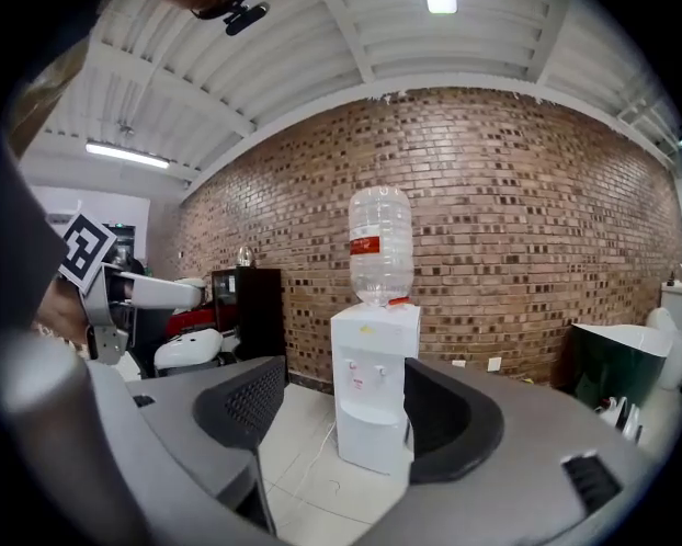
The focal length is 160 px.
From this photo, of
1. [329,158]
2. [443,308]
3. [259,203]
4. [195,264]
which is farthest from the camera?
[195,264]

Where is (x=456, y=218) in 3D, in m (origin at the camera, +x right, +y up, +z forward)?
(0.684, 0.324, 0.838)

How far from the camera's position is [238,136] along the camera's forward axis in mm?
1628

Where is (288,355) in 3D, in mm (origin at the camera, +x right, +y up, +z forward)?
(-460, -728, 1337)

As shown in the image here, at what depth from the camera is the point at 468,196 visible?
0.799m

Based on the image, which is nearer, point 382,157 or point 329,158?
point 382,157

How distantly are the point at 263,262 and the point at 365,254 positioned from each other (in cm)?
114.9

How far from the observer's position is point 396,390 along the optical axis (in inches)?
18.71

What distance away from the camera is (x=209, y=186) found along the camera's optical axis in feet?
6.035

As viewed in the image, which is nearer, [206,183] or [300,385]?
[300,385]

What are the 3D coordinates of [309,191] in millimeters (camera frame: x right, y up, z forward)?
(-243, 635, 1202)

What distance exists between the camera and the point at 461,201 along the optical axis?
2.689ft

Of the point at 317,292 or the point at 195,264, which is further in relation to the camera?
the point at 195,264

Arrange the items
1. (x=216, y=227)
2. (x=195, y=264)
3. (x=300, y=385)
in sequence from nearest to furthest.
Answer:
(x=300, y=385), (x=216, y=227), (x=195, y=264)

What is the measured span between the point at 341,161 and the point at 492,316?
1453 mm

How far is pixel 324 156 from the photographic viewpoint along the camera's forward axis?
1149 millimetres

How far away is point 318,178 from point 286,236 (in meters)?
0.523

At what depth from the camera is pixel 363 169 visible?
1.038m

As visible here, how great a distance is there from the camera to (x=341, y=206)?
1.110 metres

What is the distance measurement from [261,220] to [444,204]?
1460mm

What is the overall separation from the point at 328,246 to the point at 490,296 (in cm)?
109.5

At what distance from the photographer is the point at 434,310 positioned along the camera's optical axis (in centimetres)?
90.8

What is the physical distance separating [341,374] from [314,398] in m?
0.865
